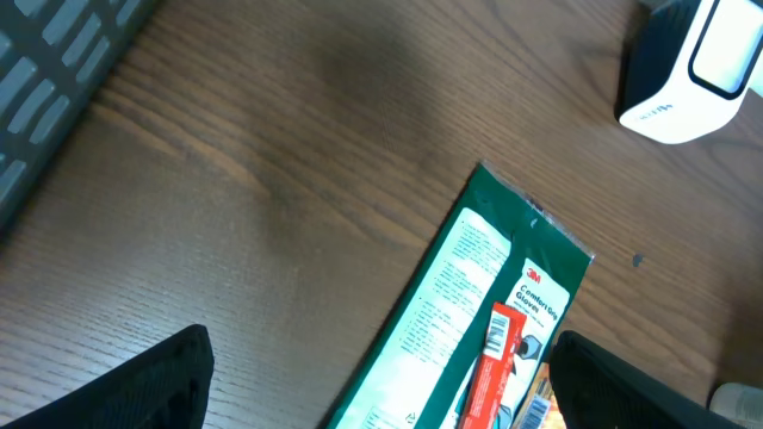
If a text caption were centered exactly between the orange-edged packet at (507, 319) and the white scanner, on which side of the caption would the orange-edged packet at (507, 319) be: left or right?
left
If a laser pointer's dot moved from the white scanner to the orange-edged packet at (507, 319) on a screen displaying this picture, would it travel left or right?
left
Viewing this photo on a small screen that starts at the top and scrolls down, which of the white scanner or the green packet at (504, 256) comes into view last?
the green packet
Calling sorted(objects, key=lambda o: o.y) on pixel coordinates with y pointing down, which is last, the white scanner or the orange-edged packet at (507, 319)?
the orange-edged packet
